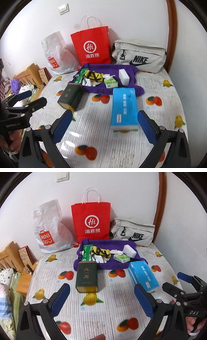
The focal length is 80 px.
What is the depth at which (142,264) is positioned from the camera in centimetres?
33.3

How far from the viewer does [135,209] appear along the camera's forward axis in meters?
0.51

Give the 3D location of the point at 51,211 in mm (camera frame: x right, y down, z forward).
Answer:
(-249, -249, 275)

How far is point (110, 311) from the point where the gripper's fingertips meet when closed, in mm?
191

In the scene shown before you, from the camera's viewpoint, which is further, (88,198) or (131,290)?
(88,198)

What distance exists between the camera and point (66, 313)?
23.1 centimetres

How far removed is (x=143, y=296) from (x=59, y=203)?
638 mm

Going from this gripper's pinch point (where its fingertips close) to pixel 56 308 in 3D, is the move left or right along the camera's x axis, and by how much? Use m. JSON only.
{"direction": "left", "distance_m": 0.049}

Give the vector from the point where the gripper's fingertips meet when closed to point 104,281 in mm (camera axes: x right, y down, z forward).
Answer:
(10, 52, 211)

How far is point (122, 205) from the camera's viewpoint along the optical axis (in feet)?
1.56

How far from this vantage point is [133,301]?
272 mm

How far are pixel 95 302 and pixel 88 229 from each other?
0.41 meters

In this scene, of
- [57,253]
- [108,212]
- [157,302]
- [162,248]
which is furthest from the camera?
[162,248]

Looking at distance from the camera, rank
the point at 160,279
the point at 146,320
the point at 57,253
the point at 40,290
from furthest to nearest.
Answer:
the point at 57,253, the point at 160,279, the point at 40,290, the point at 146,320

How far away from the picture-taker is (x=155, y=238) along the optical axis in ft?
2.21

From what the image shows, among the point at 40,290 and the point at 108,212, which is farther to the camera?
the point at 108,212

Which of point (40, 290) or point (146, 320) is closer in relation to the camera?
point (146, 320)

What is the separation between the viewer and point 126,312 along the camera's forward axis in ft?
0.80

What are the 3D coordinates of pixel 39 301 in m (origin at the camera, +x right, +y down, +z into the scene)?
(-0.278, 0.177, 0.240)

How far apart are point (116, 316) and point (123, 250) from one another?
36.4 centimetres

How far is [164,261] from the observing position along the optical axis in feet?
1.45

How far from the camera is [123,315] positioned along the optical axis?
237 mm

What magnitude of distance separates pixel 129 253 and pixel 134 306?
281 mm

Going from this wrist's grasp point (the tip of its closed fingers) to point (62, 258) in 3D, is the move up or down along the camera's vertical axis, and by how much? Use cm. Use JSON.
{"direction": "up", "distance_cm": 5.1}

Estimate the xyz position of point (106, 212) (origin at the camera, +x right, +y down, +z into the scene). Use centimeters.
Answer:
(2.8, -28.9, 40.6)

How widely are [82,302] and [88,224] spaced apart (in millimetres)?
420

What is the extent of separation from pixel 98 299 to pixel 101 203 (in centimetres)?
48.5
